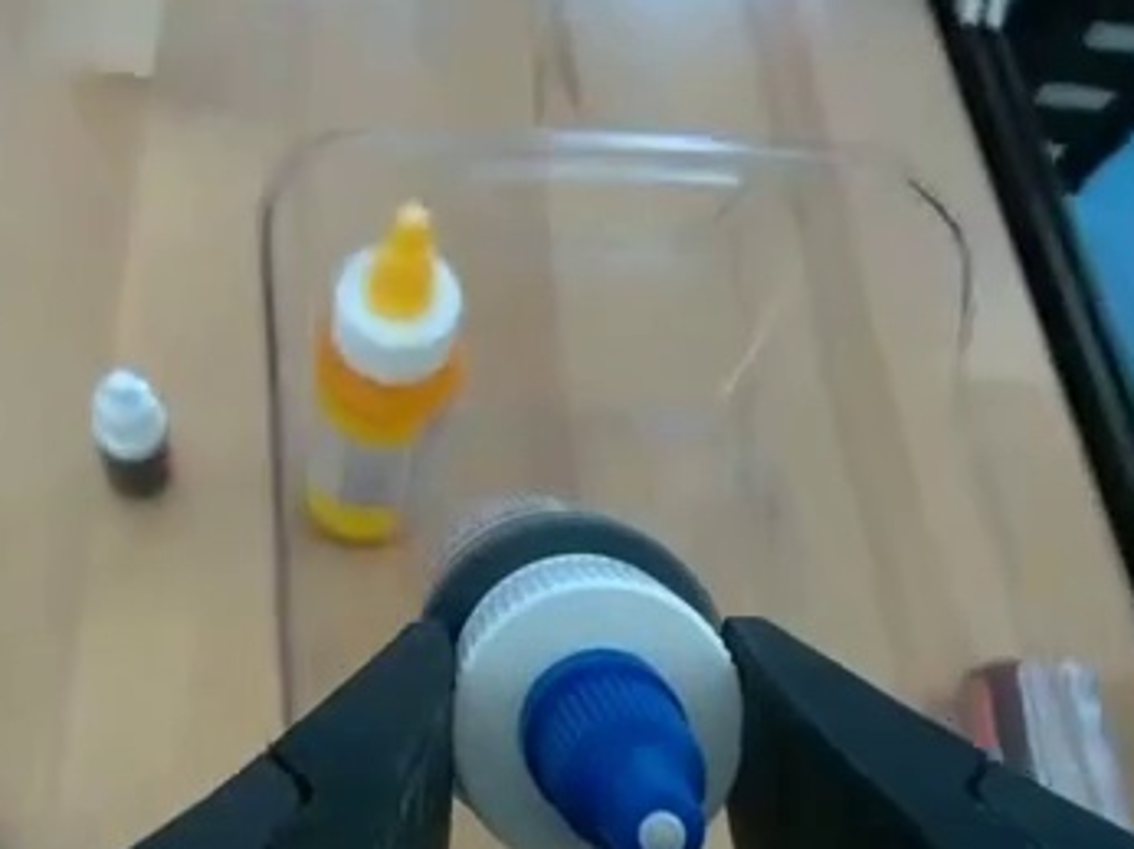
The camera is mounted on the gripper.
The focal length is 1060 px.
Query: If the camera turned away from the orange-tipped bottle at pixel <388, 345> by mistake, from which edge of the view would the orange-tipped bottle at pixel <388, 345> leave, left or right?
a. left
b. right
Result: a. left
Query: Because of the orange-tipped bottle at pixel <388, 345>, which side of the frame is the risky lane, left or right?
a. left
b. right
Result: a. left
